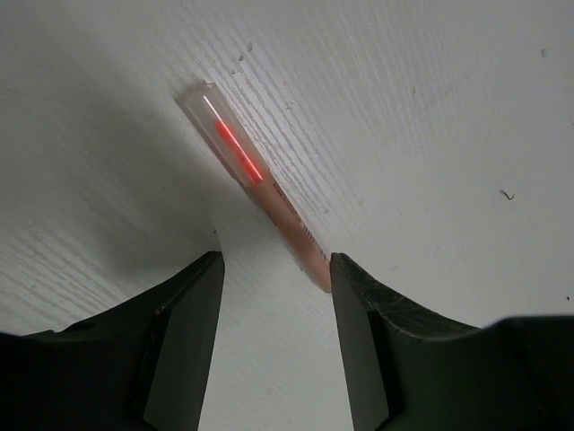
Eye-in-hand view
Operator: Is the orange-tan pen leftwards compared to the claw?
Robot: Yes
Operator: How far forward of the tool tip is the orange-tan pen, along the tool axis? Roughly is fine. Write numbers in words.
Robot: Twenty-five millimetres
